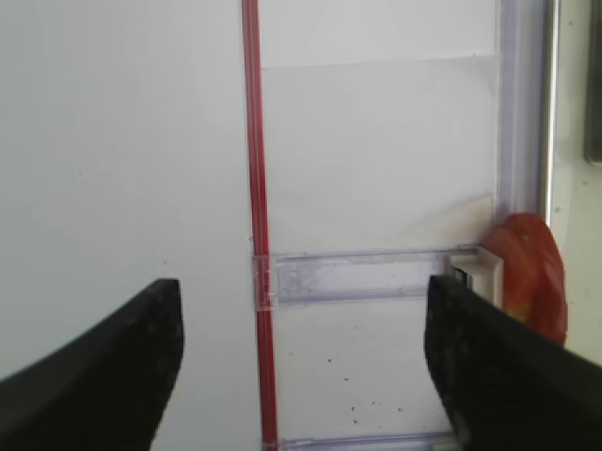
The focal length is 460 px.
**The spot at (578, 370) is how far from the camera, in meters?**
0.073 m

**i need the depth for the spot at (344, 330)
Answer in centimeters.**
32.5 cm

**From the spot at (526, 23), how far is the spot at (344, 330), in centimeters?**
23.3 cm

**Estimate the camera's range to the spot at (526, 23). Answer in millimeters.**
292 mm

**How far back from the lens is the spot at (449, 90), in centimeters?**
29.9 cm

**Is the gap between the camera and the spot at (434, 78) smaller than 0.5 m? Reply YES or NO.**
YES

